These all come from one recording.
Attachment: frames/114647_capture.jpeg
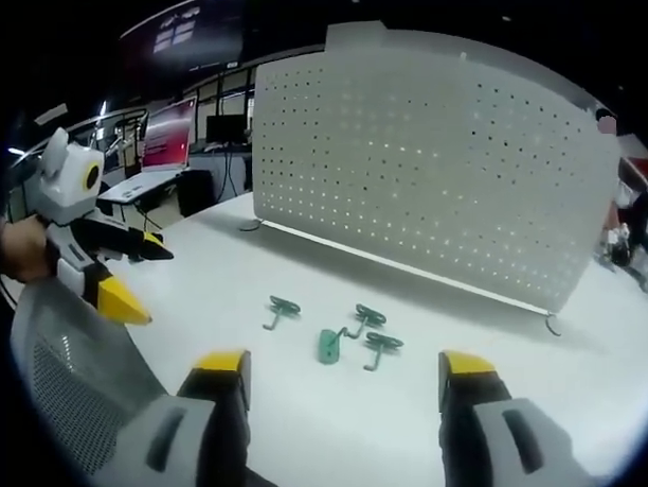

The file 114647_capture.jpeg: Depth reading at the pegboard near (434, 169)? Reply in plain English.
11.5 inches or so.

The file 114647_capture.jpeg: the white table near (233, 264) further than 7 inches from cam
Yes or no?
Yes

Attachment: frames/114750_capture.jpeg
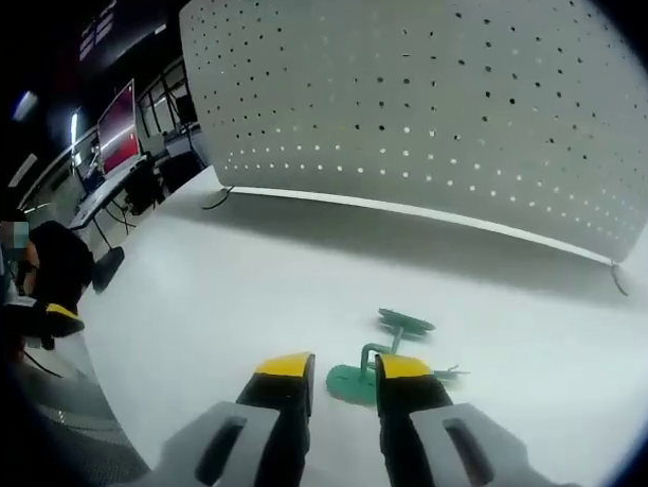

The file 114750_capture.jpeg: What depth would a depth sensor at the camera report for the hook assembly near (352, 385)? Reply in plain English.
Around 4.8 inches.

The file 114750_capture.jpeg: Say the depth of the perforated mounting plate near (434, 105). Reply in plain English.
6.3 inches, roughly.

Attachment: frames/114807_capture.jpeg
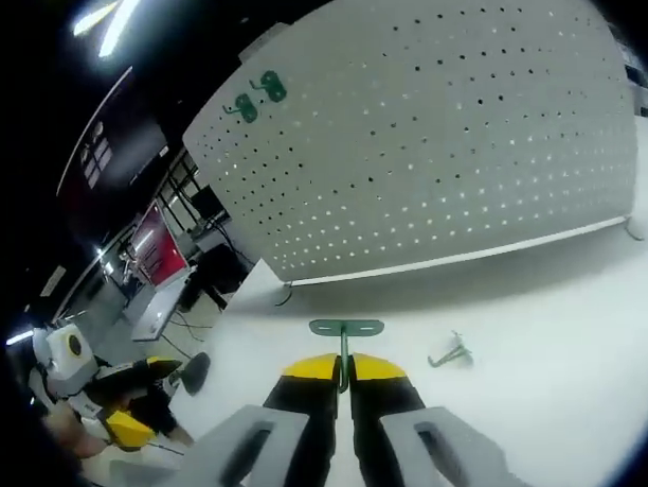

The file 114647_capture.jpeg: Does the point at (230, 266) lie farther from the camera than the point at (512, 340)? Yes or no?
Yes

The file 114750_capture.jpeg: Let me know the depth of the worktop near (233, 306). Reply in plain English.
Around 7.6 inches.

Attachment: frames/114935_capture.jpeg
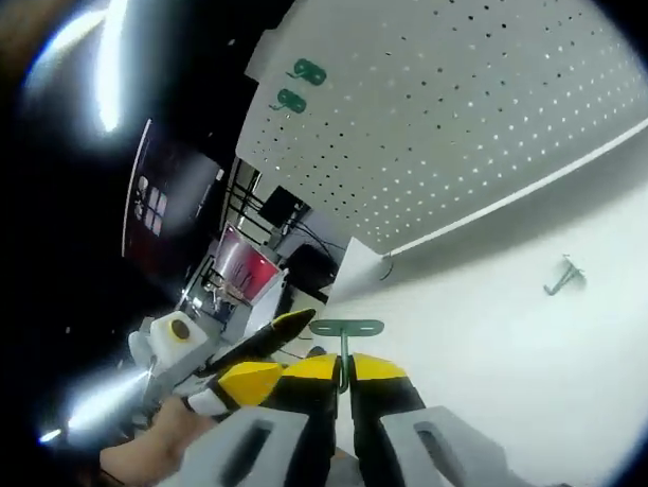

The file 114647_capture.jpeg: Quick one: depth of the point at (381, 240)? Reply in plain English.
Looks like 15.2 inches.

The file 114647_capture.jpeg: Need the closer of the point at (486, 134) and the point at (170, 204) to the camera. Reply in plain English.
The point at (486, 134) is nearer the lens.

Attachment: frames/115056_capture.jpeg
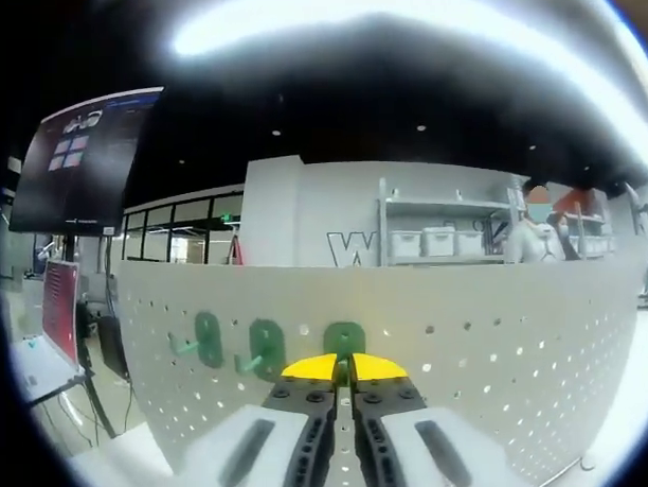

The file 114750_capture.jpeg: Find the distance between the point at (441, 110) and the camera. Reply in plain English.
The camera is 6.3 inches from the point at (441, 110).

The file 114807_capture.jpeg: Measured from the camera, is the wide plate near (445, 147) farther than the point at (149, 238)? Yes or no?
No

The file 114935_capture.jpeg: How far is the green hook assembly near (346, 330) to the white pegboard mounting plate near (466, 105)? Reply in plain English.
approx 10.1 inches

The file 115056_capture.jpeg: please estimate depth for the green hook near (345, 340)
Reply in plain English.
Around 4.8 inches.

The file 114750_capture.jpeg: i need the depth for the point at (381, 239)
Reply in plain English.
It's about 9.0 inches away.

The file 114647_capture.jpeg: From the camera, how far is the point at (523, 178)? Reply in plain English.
It's about 8.6 inches away.

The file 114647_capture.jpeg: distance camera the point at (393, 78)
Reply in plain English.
About 10.2 inches from the camera.

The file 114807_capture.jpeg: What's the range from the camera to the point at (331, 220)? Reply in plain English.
Estimated at 12.6 inches.

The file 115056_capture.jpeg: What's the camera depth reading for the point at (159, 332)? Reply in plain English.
Close to 6.1 inches.

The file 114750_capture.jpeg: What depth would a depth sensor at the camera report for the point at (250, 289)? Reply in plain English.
Approximately 8.1 inches.

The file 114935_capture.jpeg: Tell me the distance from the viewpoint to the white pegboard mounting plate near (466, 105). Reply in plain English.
The white pegboard mounting plate near (466, 105) sits about 7.0 inches away.

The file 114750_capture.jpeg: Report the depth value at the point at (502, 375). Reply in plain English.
Depth: 4.0 inches.

